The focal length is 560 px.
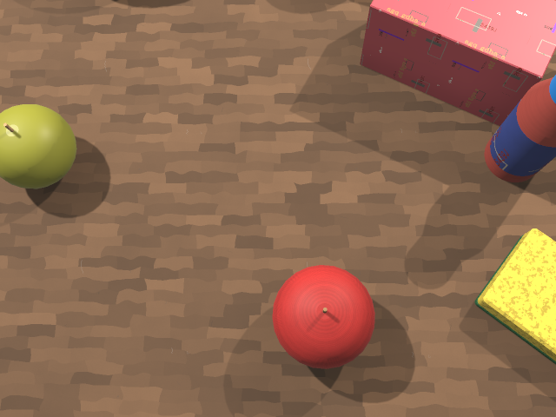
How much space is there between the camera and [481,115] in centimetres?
45.5

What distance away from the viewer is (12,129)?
408mm

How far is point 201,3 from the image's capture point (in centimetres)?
50.4

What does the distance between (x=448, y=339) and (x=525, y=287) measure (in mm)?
66

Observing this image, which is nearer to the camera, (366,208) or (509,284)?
(509,284)

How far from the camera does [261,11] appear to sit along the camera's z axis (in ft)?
1.636

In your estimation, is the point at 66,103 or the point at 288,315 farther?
the point at 66,103

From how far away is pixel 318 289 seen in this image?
363mm

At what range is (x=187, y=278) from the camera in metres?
0.434

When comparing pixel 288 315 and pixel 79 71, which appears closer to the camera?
pixel 288 315

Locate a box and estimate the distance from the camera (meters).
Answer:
(463,49), 0.393 meters

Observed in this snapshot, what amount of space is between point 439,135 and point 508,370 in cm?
18.8

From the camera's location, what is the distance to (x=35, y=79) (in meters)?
0.491

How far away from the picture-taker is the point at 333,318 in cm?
35.6

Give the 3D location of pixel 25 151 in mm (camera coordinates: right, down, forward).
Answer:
(-185, -42, 408)

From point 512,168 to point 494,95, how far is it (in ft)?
0.187

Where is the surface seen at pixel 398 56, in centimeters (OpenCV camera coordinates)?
(9.5, -12.0, 44.0)

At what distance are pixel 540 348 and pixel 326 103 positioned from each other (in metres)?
0.249
